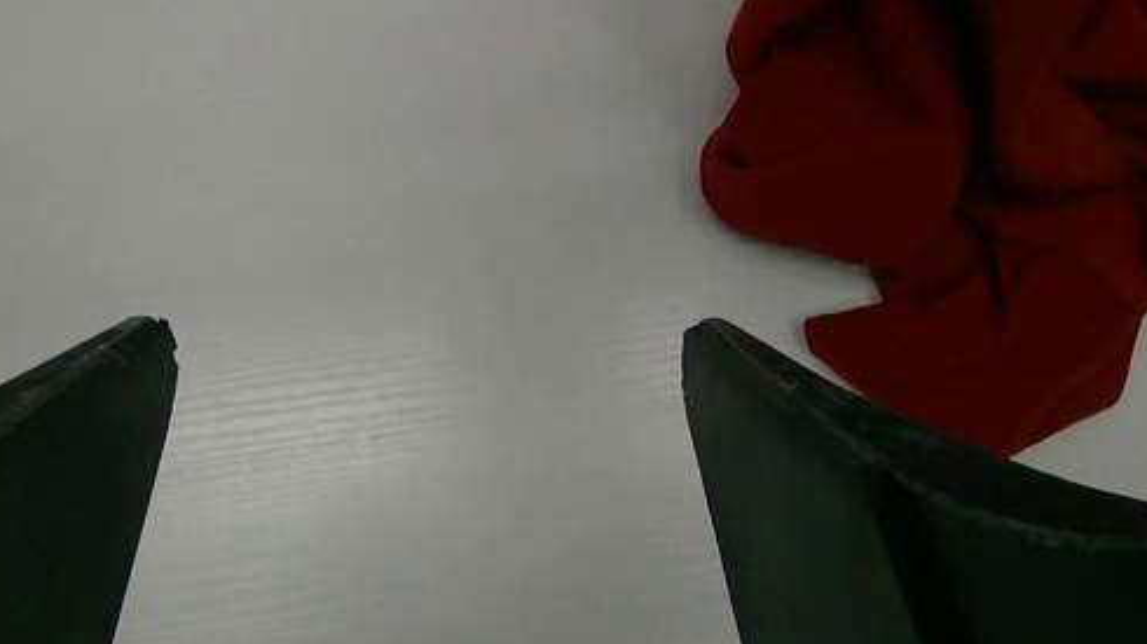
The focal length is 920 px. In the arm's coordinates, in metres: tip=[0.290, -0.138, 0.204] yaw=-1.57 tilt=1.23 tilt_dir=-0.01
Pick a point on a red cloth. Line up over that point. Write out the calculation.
Red cloth: pixel (970, 33)
Going straight down, the gripper lands at: (438, 453)
Gap right in the image ≈ 0.179 m
Gap up in the image ≈ 0.130 m
Image right, in the arm's axes = (cos(yaw), sin(yaw)) = (cos(-1.57), sin(-1.57)) = (0.001, -1.000)
Image up, in the arm's axes = (-sin(yaw), cos(yaw)) = (1.000, 0.001)
Move = gap right · image right + gap up · image up = 0.179 · (0.001, -1.000) + 0.130 · (1.000, 0.001) = (0.130, -0.179) m
Target = tip + move = (0.290, -0.138) + (0.130, -0.179) = (0.420, -0.317) m
Length of the move = √(0.130² + (-0.179)²) = 0.221 m
Lined up before the move (within 0.02 m)? 0.221 ≥ 0.02, so no
